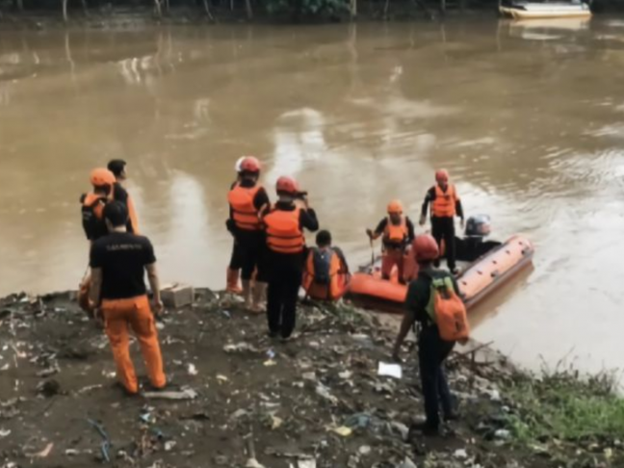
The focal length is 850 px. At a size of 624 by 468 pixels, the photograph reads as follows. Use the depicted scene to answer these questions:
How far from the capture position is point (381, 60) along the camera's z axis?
2678 cm

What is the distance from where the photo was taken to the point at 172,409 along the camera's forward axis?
18.9ft

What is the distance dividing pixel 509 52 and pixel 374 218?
56.2 feet

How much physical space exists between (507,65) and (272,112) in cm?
924

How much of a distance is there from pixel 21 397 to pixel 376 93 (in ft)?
55.7

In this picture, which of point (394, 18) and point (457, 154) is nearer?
point (457, 154)

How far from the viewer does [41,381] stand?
6270mm

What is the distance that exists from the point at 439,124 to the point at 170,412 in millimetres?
13777

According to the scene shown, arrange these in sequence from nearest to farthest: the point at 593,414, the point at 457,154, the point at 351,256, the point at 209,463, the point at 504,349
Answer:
the point at 209,463 → the point at 593,414 → the point at 504,349 → the point at 351,256 → the point at 457,154

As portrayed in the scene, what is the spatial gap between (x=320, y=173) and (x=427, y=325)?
380 inches

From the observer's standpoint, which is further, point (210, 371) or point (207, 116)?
point (207, 116)

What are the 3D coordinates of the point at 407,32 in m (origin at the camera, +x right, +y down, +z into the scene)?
(3.72, -7.83, 32.85)

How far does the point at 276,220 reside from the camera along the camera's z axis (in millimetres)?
6770

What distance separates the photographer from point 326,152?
54.0ft

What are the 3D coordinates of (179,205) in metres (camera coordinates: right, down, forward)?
(-2.08, -0.45, 13.31)

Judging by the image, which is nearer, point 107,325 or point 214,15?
point 107,325

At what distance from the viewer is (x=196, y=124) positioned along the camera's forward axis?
1855 cm

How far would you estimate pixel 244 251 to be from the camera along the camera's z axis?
760cm

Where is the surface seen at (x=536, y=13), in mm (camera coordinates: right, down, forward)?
(9526, -9322, 35863)

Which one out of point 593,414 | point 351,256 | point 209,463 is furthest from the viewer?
point 351,256

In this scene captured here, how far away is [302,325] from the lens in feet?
25.4

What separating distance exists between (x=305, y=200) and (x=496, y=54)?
855 inches

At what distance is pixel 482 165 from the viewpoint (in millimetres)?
15574
